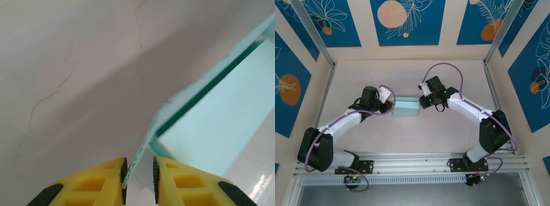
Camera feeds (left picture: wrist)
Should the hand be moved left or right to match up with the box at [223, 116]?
right
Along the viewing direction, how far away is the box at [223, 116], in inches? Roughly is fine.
5
